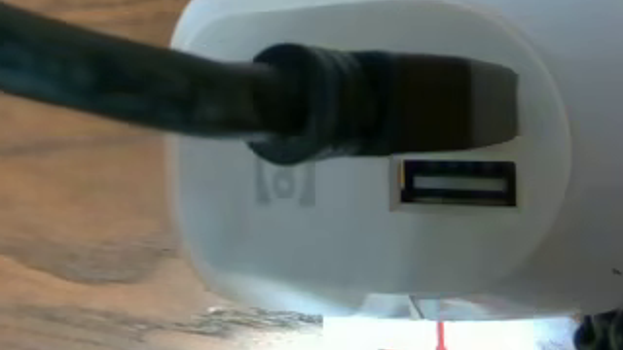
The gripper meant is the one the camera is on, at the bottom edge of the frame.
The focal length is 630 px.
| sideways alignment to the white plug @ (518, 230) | 0.031 metres right |
